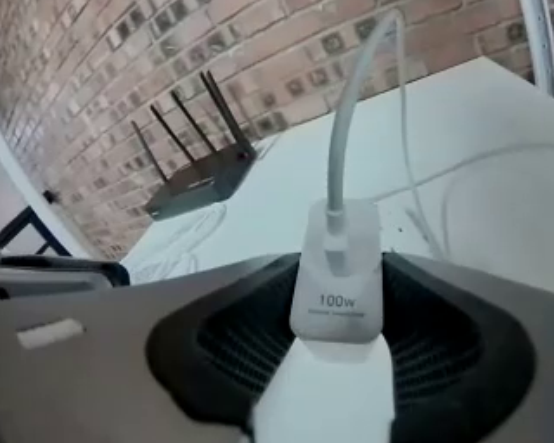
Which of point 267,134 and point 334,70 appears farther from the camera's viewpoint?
point 267,134

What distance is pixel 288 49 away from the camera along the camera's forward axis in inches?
19.03

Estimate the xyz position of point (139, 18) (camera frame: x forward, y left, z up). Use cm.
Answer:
(53.7, 40.0, 48.4)

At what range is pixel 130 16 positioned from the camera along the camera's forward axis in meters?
0.540

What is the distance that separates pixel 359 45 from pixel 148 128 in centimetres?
69.0

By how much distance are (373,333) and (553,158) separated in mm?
248

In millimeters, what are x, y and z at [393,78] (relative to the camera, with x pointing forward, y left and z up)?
(452, -242, 294)

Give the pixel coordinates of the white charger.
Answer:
(334, 359)

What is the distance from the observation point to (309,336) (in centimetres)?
10.3

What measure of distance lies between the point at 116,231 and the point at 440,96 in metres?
1.555

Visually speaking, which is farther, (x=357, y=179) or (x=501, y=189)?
(x=357, y=179)

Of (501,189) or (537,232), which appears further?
(501,189)

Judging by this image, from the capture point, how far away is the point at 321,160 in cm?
42.4

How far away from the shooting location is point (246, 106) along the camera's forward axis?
622 mm

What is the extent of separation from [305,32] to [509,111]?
426 mm

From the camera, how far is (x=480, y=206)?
0.634ft

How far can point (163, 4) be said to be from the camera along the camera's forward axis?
49.2cm

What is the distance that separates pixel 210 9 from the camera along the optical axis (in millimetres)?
469
